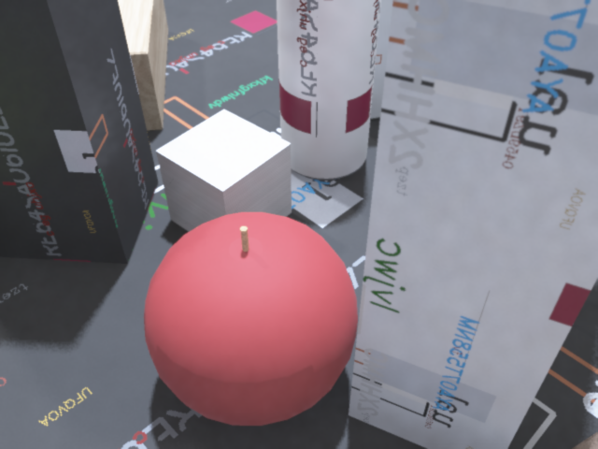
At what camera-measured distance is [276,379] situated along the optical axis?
0.203 meters

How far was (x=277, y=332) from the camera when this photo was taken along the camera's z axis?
0.657 ft

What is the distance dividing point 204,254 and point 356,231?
0.435ft

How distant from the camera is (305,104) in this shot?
1.053 ft

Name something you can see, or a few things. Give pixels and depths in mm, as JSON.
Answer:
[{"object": "cube", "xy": [225, 171], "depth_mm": 290}]

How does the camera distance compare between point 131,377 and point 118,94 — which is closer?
point 131,377

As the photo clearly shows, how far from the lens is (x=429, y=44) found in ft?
0.422

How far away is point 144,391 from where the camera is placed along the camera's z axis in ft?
0.852

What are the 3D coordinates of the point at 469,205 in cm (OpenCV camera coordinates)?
(4.3, -0.5, 15.2)

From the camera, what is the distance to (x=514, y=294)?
16.5 cm

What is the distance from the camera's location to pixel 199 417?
0.251 metres

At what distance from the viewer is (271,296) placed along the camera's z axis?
0.665 ft

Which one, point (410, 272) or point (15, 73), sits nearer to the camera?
point (410, 272)

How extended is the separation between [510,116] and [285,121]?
8.66 inches

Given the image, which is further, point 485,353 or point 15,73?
point 15,73

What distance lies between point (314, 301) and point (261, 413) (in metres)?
0.045

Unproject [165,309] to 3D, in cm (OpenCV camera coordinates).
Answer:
(-4.7, 3.0, 21.0)

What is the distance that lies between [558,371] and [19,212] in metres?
0.262
